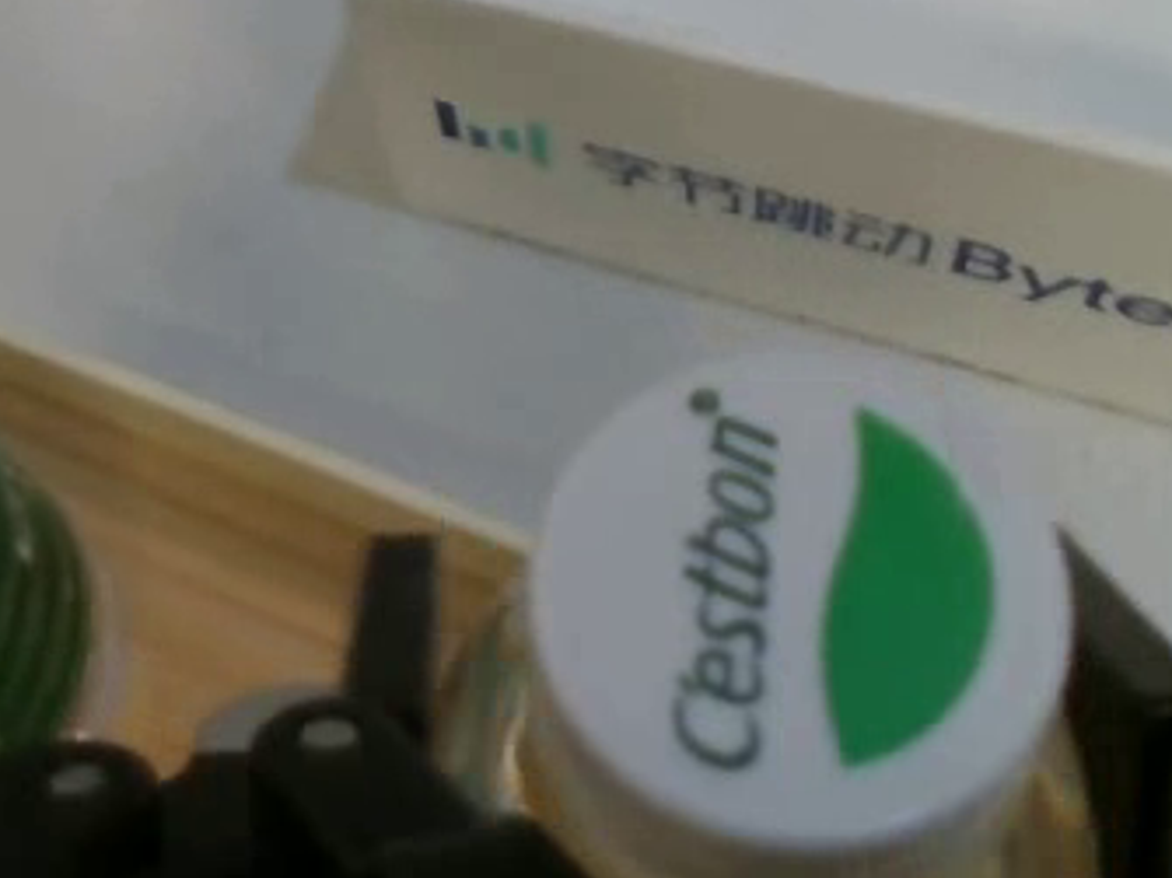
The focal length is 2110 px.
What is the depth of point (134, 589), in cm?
33.5
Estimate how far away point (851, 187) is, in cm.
28.8
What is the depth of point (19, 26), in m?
0.384
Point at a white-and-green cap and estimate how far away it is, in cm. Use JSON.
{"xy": [799, 620], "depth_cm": 14.1}
